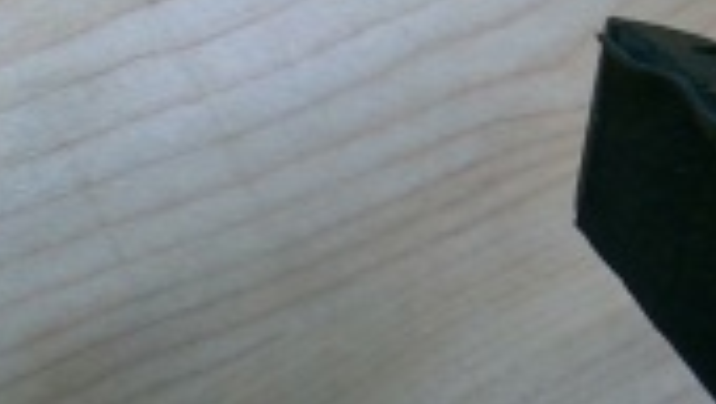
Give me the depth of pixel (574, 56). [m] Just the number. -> 0.15
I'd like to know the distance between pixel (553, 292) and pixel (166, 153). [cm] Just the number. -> 6
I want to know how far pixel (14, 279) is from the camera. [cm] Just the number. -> 12
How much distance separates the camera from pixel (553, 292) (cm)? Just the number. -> 14
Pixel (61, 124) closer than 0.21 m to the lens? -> Yes
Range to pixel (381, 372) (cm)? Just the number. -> 13
